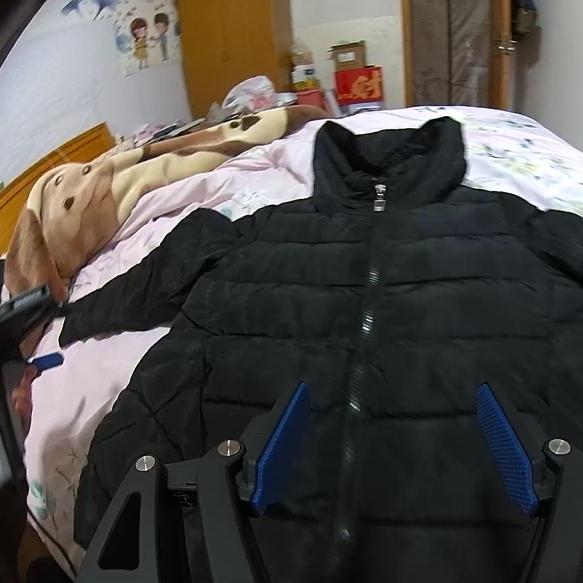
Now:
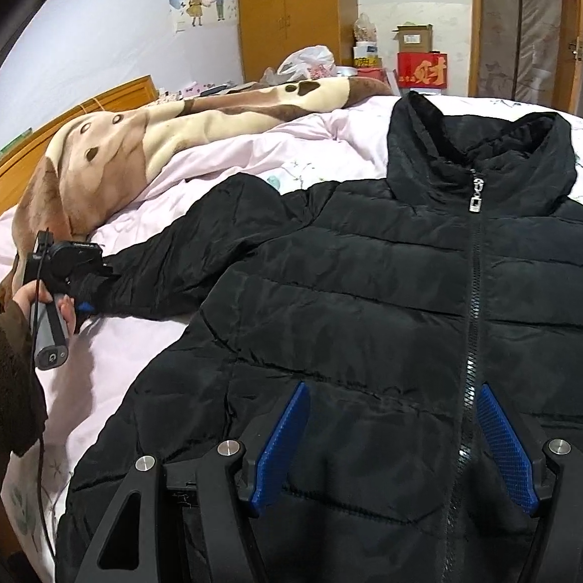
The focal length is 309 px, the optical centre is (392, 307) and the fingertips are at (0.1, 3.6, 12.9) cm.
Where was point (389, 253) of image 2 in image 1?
[311, 251]
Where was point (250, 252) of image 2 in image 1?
[214, 265]
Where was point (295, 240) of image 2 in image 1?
[245, 252]
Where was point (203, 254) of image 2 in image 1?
[179, 271]
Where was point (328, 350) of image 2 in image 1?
[270, 319]
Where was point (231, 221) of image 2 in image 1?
[197, 245]
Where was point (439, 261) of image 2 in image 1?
[348, 251]
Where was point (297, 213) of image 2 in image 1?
[245, 233]
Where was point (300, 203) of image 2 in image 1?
[247, 226]
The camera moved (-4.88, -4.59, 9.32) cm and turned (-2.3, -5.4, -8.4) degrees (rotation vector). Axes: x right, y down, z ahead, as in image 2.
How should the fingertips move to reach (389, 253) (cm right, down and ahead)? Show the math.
Match in image 1: (311, 251)
Lens distortion: too large to triangulate
Depth ≈ 27.6 cm
Right of the camera = (x − centre x) × depth / focal length = (389 − 392) × 27.6 / 309 = -0.3 cm
Down from the camera = (y − centre y) × depth / focal length = (253 − 307) × 27.6 / 309 = -4.8 cm
From the fingertips = (right, down, depth) − fingertips = (-0.3, -4.8, 27.6) − (0.1, 3.6, 12.9) = (-0.4, -8.4, 14.7) cm
Between the fingers? no
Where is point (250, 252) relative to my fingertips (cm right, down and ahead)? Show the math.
Match in image 1: (214, 265)
Lens distortion: too large to triangulate
Depth ≈ 26.2 cm
Right of the camera ≈ -13.2 cm
Down from the camera ≈ -5.1 cm
From the fingertips = (right, down, depth) − fingertips = (-13.2, -5.1, 26.2) − (0.1, 3.6, 12.9) = (-13.3, -8.7, 13.3) cm
Between the fingers? no
